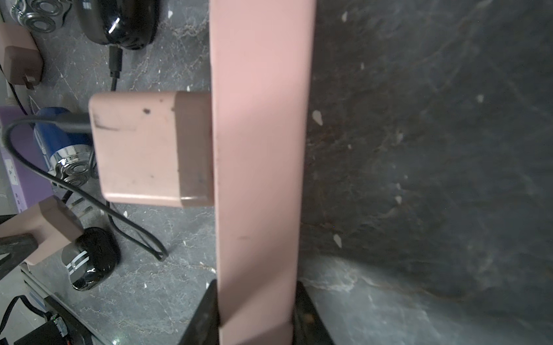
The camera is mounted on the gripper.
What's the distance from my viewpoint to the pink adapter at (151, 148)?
Estimated at 69mm.
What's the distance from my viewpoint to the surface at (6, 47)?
Estimated at 201mm.
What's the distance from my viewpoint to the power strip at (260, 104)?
Estimated at 56mm.
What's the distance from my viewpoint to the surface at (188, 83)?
Estimated at 135mm.
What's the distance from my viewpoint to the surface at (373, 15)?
Estimated at 86mm.
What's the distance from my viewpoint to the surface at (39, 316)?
Estimated at 413mm.
